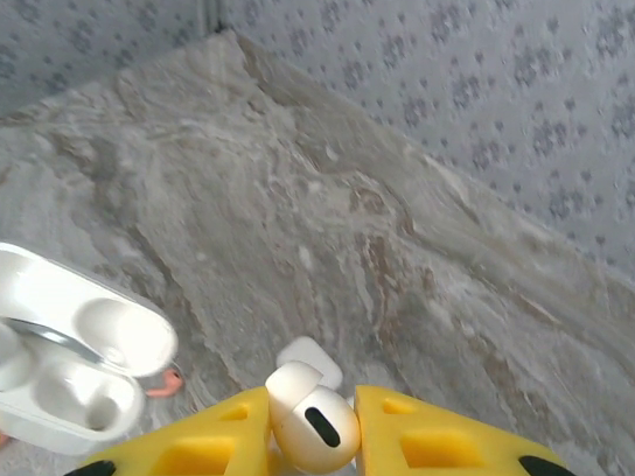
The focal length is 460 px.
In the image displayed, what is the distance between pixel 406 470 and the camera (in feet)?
0.200

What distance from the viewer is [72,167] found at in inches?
21.79

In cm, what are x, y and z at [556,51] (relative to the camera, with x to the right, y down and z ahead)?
(25.3, -19.7, 48.2)

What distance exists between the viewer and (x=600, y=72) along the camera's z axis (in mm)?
464

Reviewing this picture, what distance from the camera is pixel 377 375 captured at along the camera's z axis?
43.3 centimetres

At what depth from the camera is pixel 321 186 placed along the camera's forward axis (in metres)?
0.581

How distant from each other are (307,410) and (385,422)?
1.5cm

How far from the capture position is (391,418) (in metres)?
0.076

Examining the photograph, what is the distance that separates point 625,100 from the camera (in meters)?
0.463

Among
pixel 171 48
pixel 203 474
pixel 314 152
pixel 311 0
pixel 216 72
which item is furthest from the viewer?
pixel 171 48

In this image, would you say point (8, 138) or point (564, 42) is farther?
point (8, 138)

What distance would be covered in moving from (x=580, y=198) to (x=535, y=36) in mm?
197

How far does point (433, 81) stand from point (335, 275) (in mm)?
299

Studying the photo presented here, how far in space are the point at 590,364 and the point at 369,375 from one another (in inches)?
9.13

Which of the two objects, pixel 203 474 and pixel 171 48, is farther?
pixel 171 48

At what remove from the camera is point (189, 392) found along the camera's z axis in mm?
402

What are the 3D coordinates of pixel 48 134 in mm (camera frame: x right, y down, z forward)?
(-350, -134, 583)
